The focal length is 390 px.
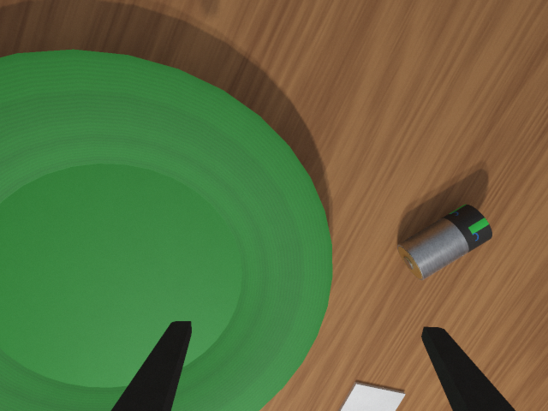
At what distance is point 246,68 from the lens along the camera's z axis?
194 mm

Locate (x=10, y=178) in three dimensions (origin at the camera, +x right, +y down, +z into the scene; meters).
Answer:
(-0.122, -0.013, 0.181)

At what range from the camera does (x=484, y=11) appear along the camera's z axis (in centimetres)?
21.3

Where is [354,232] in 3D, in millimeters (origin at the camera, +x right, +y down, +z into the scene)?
(50, 17, 242)

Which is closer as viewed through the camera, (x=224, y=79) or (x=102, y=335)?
(x=224, y=79)

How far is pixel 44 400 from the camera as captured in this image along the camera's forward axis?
0.222m

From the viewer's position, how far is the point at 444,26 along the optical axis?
210 mm

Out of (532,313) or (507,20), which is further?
(532,313)

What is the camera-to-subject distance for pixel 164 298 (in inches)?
8.76

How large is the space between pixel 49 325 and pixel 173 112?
0.136 m

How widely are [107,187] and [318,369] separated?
18.7 centimetres

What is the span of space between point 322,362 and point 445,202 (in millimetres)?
137

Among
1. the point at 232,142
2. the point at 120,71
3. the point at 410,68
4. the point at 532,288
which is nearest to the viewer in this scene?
the point at 120,71

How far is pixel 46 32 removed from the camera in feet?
0.557

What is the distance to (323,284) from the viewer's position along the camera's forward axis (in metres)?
0.228

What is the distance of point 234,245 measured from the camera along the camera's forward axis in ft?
0.726

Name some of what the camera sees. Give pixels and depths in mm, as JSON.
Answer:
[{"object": "battery", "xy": [444, 241], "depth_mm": 231}, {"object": "plate", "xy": [148, 236], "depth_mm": 208}]

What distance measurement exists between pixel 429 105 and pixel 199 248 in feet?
0.508
